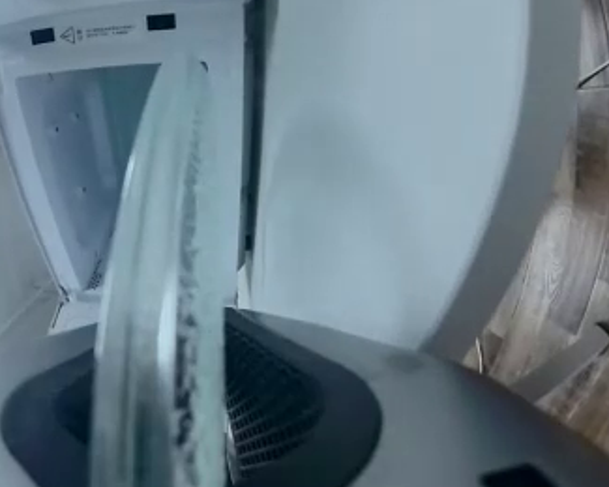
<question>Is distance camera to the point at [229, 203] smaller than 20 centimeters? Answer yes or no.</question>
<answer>No.</answer>
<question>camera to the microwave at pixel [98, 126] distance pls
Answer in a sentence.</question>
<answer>The microwave at pixel [98, 126] is at a depth of 33.9 centimeters.</answer>
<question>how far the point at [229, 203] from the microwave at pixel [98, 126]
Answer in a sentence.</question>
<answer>The direct distance between the point at [229, 203] and the microwave at pixel [98, 126] works out to 29.5 centimeters.</answer>
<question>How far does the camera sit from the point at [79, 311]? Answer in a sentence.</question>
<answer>The depth at the point at [79, 311] is 28.5 centimeters.</answer>
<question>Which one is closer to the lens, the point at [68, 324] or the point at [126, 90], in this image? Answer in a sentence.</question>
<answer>Of the two, the point at [68, 324] and the point at [126, 90], the one nearest the camera is the point at [68, 324].</answer>
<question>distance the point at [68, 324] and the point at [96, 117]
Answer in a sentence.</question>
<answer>The 3D distance between the point at [68, 324] and the point at [96, 117] comes to 32.0 centimeters.</answer>
